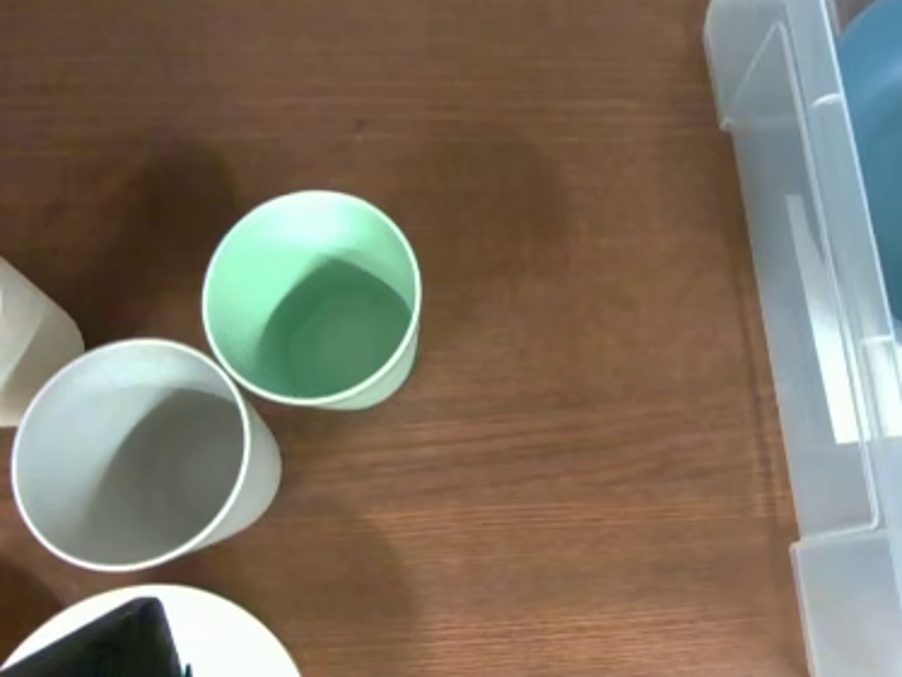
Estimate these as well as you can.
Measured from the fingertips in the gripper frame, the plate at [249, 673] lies 11.8 cm left, 16.2 cm down and 14.0 cm forward.
